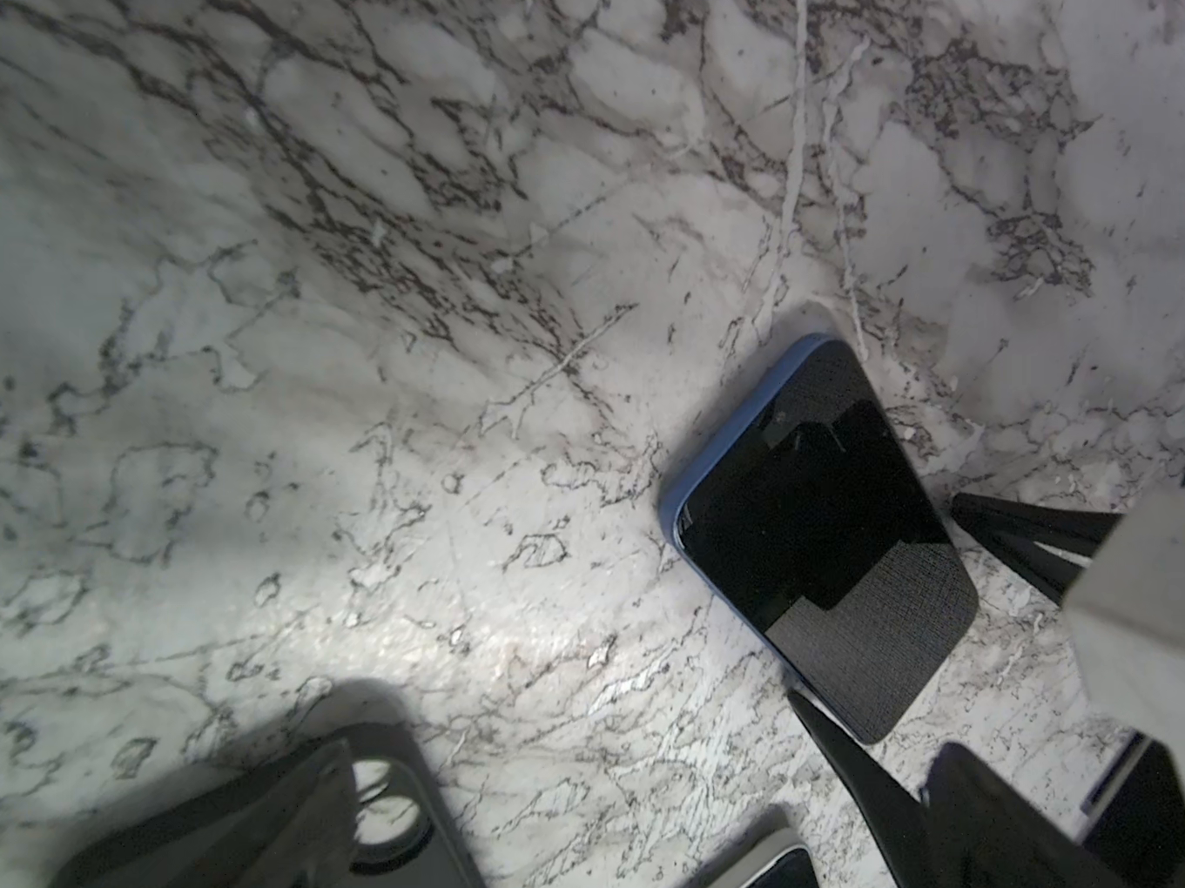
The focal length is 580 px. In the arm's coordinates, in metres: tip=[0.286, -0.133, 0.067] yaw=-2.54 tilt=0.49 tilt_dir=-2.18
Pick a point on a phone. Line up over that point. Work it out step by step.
Phone: at (801, 517)
Spot straight below the gripper: (517, 593)
Offset right in the image ≈ 0.081 m
Offset up in the image ≈ 0.007 m
Image right, in the arm's axes = (cos(yaw), sin(yaw)) = (cos(-2.54), sin(-2.54)) = (-0.824, -0.566)
Image up, in the arm's axes = (-sin(yaw), cos(yaw)) = (0.566, -0.824)
Move = offset right × image right + offset up × image up = 0.081 × (-0.824, -0.566) + 0.007 × (0.566, -0.824) = (-0.063, -0.052) m
New position = tip + move = (0.286, -0.133) + (-0.063, -0.052) = (0.223, -0.185) m
Distance to move = √((-0.063)² + (-0.052)²) = 0.082 m
Lined up already (within 0.02 m)? 0.082 ≥ 0.02, so no
